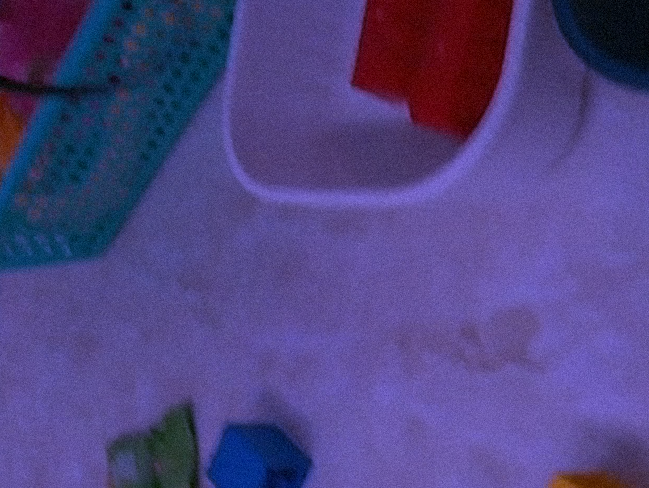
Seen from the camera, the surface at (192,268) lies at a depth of 50.6 cm.
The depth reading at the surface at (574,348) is 31.3 cm.
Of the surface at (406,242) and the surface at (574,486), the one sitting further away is the surface at (406,242).
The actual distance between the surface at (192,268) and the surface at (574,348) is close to 26.2 cm.
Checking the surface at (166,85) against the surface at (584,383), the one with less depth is the surface at (584,383).
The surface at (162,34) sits 45.8 cm from the camera.
